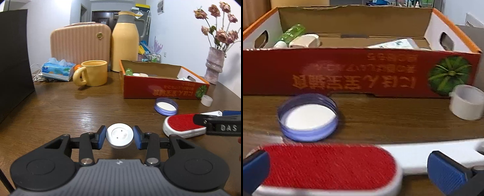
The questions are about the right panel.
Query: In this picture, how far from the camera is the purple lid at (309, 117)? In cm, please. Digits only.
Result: 27
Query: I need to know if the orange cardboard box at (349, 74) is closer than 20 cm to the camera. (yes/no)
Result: no
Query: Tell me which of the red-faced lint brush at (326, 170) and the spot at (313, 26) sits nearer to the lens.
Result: red-faced lint brush at (326, 170)
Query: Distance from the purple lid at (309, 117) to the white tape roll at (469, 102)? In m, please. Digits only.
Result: 0.19
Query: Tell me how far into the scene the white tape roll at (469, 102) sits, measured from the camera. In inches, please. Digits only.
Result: 11
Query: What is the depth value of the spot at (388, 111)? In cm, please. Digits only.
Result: 30
